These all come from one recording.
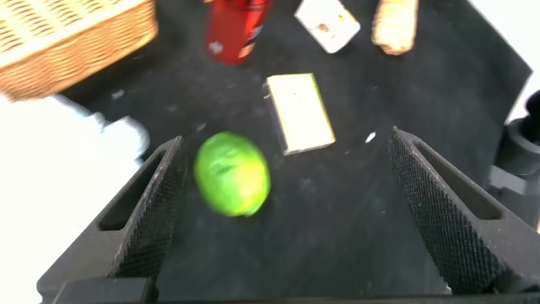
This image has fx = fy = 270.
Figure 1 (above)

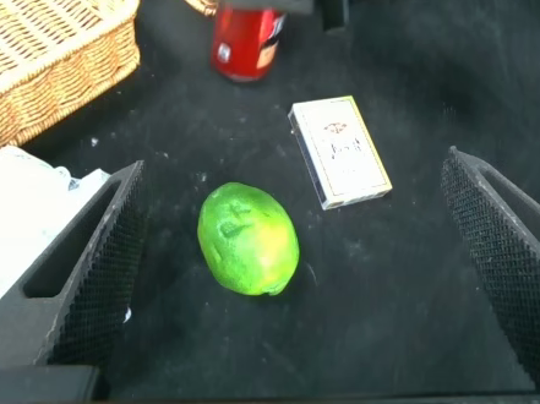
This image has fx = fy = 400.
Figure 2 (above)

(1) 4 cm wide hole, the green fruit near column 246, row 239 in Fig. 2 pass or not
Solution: No.
